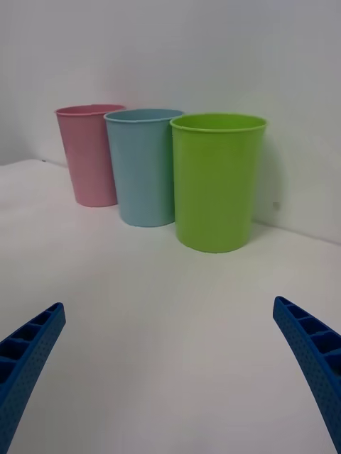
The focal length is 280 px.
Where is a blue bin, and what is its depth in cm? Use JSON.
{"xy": [145, 166], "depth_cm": 53.5}
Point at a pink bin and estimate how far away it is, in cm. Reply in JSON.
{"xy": [89, 156], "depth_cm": 62.8}
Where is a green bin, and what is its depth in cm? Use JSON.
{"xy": [216, 184], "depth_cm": 44.9}
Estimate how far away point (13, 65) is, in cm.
90.3
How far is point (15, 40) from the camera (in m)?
0.841
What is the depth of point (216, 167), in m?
0.434
